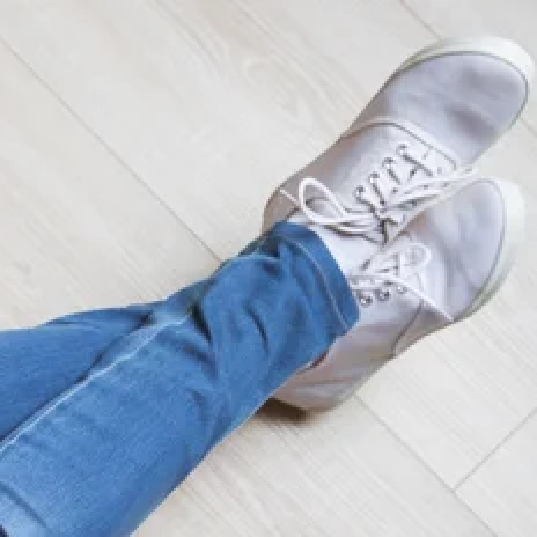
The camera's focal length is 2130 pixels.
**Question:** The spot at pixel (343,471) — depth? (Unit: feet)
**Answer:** 5 feet

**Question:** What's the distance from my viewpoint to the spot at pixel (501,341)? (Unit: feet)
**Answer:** 5 feet

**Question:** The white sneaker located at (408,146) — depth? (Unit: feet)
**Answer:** 5 feet

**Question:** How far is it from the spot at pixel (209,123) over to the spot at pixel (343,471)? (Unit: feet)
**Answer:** 1 foot

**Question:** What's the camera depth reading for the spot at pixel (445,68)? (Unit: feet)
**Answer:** 5 feet

